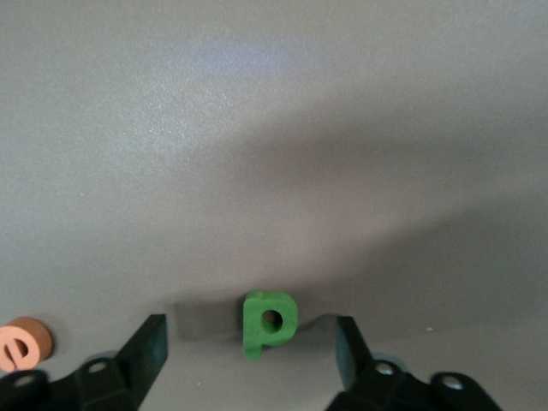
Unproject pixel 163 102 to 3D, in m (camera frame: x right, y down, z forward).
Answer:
(-0.048, -0.044, 0.139)

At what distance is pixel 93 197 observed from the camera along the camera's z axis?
0.491ft

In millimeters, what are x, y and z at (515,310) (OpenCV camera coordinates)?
(108, 47, 148)

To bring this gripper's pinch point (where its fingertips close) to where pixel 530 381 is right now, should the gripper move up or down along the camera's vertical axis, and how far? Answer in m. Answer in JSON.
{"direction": "down", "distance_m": 0.022}

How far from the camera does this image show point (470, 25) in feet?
0.411

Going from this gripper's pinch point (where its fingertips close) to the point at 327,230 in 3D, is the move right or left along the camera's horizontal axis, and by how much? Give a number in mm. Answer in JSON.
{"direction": "right", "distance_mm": 33}

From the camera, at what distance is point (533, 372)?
154 millimetres

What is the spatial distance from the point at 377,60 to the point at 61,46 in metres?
0.130

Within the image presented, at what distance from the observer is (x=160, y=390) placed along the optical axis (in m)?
0.169

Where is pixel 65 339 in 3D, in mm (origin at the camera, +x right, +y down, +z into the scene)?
(-107, 67, 166)

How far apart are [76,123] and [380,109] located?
13.0 centimetres

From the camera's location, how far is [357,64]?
0.429ft

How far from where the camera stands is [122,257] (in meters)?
0.155

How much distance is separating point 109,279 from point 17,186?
0.060m

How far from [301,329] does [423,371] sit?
6.2cm

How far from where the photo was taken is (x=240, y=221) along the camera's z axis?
148 mm

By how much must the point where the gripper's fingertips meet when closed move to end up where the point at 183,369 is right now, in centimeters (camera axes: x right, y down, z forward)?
(-3.6, 2.2, 0.2)

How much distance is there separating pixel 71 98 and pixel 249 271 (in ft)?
0.355

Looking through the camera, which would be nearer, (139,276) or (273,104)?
(273,104)

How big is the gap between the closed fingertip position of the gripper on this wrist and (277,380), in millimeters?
29

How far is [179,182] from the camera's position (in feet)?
0.478

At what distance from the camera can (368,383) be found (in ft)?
0.332

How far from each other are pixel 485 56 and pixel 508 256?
0.276ft
